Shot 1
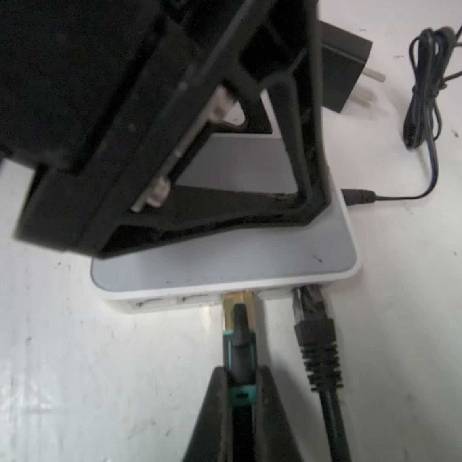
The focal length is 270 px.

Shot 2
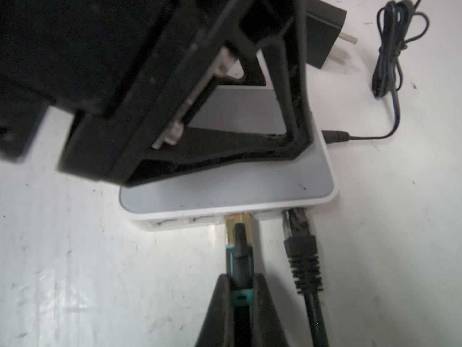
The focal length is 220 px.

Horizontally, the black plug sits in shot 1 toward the right.
